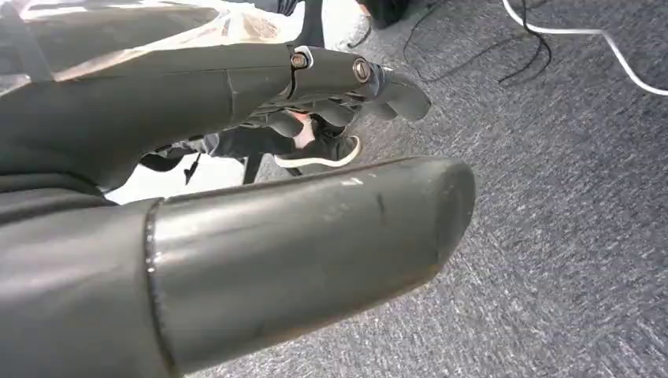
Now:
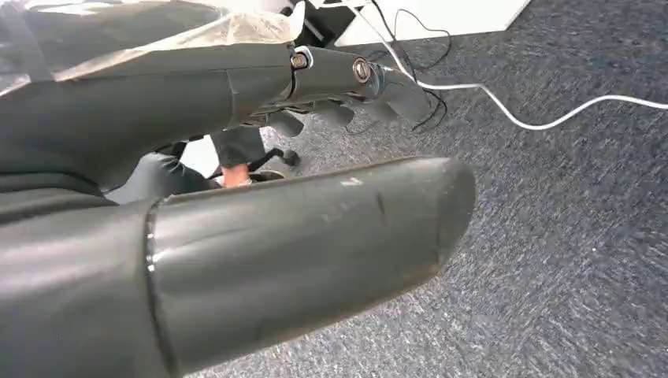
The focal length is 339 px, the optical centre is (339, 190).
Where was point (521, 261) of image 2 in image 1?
[612, 250]
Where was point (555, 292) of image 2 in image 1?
[652, 293]
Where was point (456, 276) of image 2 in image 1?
[526, 252]
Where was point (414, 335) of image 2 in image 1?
[466, 305]
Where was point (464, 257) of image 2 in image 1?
[539, 233]
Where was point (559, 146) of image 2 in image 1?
out of view
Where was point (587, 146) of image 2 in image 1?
out of view
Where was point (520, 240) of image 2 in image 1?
[615, 226]
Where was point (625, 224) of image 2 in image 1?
out of view
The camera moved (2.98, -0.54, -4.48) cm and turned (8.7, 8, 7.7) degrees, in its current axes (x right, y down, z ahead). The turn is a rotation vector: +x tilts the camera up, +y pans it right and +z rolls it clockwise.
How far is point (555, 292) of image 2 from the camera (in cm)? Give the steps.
In image 1: (652, 293)
Lens distortion: small
Corrected for the turn = (652, 293) rotated by (-8.7, -8, -7.7) degrees = (599, 299)
Disparity in x = 599 − 555 = 44 px
Pixels from centre = 599 − 339 = 260 px
Depth = (focal length × move right − pixels from centre × move ahead) / disparity = (339 × 2.98 − 260 × (-4.48)) / 44 = (1010.22 − (-1164.8)) / 44 = 2175.02 / 44 = 49.4 cm
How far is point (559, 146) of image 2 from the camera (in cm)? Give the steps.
In image 1: out of view, so can't triangulate
Estimated depth ≈ 60.3 cm
